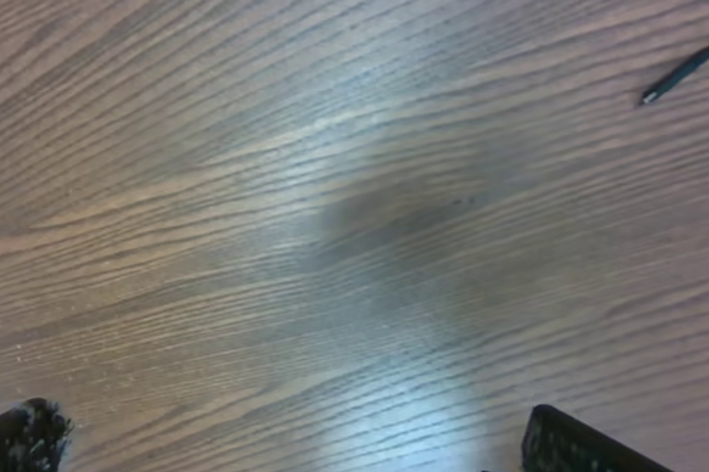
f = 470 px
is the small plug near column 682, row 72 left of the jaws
no
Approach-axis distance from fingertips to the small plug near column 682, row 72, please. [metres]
0.20 m
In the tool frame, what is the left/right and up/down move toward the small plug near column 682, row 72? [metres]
0.21 m right; 0.06 m up
